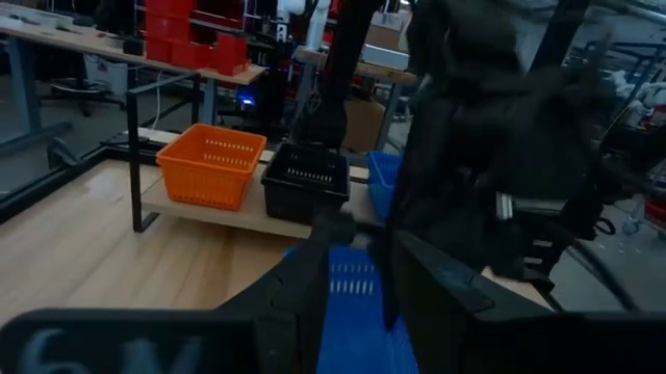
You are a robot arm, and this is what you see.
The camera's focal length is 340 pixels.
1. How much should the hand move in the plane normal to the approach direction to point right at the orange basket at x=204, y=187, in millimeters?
Left 174 millimeters / down 84 millimeters.
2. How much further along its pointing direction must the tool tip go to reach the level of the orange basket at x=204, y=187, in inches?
11.7 inches.
